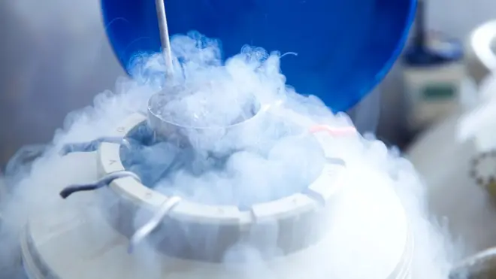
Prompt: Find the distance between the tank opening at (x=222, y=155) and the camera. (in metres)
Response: About 1.01 metres from the camera.

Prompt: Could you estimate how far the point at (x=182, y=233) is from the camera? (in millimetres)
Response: Close to 914 millimetres.

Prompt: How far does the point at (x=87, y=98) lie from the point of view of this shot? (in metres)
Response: 1.36 metres or so.

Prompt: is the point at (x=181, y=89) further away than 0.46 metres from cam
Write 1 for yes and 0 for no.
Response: 1

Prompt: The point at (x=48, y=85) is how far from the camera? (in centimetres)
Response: 133 centimetres from the camera.

